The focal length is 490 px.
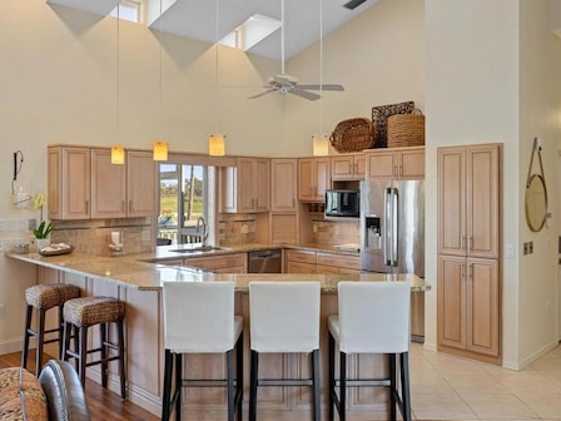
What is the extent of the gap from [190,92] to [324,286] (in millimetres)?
4192

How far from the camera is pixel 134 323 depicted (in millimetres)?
3851

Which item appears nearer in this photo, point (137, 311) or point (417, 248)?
point (137, 311)

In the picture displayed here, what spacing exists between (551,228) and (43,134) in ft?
18.2

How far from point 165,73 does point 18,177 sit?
2245 millimetres

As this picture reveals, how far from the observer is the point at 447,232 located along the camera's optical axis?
4.92 metres

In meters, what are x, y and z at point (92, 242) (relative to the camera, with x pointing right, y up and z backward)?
(-2.22, -0.37, -5.75)

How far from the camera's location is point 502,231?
4563mm

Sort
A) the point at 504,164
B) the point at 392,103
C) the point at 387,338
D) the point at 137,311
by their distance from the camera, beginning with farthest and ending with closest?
the point at 392,103 → the point at 504,164 → the point at 137,311 → the point at 387,338

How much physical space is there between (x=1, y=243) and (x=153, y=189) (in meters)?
1.73

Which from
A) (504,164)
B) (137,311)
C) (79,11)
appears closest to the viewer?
(137,311)

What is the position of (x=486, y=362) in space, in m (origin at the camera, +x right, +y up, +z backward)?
(1.96, -1.45, -4.66)

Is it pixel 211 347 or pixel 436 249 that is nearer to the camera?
pixel 211 347

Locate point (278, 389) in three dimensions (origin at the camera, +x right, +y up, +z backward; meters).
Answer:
(-0.01, -1.28, -3.54)

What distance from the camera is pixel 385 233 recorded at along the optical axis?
5.54 metres

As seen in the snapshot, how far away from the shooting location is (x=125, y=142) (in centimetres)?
596

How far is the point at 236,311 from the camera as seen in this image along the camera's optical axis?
3568 mm

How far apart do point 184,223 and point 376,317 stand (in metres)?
4.42

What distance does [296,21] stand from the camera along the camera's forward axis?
21.8ft

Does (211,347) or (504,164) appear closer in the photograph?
(211,347)

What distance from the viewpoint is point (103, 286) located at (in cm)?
422

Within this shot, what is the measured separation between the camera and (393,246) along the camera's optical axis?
546 centimetres

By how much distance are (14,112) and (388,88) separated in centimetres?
455
